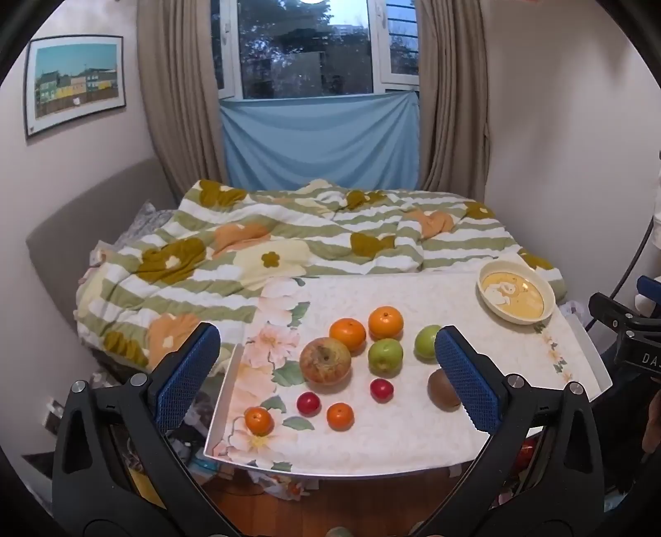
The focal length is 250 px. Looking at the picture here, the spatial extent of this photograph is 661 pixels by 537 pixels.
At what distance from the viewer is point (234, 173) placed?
164.0cm

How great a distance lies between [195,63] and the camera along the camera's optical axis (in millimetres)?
1024

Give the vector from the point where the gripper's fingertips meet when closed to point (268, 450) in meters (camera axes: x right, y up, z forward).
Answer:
(-0.079, -0.224, 0.122)

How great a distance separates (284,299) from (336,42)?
1.582 m

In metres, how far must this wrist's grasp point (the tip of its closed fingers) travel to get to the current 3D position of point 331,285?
0.403

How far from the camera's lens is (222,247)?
985mm

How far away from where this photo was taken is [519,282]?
473 millimetres

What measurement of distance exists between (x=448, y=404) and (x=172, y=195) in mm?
1846

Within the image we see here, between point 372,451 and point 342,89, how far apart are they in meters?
1.709

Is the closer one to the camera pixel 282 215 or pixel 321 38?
pixel 282 215

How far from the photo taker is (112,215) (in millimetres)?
944

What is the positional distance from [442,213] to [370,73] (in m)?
1.003

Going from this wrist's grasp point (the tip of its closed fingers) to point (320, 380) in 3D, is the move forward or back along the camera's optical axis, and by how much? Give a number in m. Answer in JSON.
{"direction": "forward", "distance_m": 0.180}

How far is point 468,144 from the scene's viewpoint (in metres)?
1.346

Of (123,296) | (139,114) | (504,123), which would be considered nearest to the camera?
(123,296)

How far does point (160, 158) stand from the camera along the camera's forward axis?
1.352m

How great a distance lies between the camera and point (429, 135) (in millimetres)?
1365

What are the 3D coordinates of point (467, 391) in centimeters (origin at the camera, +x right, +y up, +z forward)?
(5.1, -5.1, 7.3)

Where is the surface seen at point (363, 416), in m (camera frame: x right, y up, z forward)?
(0.047, -0.224, 0.295)

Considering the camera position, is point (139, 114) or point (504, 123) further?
point (139, 114)

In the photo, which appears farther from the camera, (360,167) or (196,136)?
(360,167)

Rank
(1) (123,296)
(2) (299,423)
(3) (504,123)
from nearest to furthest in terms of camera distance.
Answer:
1. (2) (299,423)
2. (1) (123,296)
3. (3) (504,123)

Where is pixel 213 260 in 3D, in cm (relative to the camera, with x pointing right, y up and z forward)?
(-46.4, -3.2, 94.7)

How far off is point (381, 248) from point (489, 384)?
2.833 feet

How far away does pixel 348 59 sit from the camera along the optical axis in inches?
49.65

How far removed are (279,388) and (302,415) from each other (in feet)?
0.193

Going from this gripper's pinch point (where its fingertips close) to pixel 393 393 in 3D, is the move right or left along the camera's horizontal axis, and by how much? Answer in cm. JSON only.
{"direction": "right", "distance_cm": 8.9}
